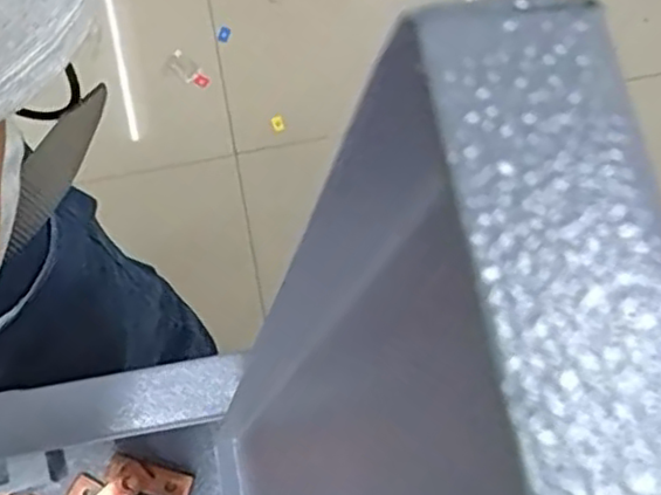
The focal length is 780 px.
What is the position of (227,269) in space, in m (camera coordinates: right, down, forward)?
(-0.175, 0.037, 1.307)

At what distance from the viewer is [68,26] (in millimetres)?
257

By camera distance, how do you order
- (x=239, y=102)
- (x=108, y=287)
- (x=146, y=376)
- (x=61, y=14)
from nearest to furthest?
(x=61, y=14)
(x=146, y=376)
(x=108, y=287)
(x=239, y=102)

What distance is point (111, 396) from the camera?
1.356ft

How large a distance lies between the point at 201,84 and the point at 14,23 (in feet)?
3.762

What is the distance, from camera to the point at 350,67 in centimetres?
134.4

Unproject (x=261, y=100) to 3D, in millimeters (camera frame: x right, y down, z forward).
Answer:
(-122, -258, 1348)

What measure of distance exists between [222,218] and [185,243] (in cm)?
7.7

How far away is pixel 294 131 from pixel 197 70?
0.208 m

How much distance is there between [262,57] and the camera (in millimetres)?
1363

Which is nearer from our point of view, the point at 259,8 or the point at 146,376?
the point at 146,376

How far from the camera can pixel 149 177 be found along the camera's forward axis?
1.323 m

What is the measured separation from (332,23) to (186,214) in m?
0.422

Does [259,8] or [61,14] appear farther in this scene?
[259,8]

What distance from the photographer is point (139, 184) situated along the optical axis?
4.316 ft

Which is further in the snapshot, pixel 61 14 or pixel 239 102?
pixel 239 102

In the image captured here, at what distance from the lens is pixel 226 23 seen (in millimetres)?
1380

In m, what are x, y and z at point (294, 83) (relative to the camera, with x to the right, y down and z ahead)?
(-0.065, -0.287, 1.353)

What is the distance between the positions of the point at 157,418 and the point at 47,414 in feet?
0.195

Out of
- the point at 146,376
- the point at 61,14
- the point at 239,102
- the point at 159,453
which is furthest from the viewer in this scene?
the point at 239,102

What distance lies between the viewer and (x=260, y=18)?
138.4cm

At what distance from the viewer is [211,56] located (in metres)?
1.366

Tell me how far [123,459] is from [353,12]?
3.308ft
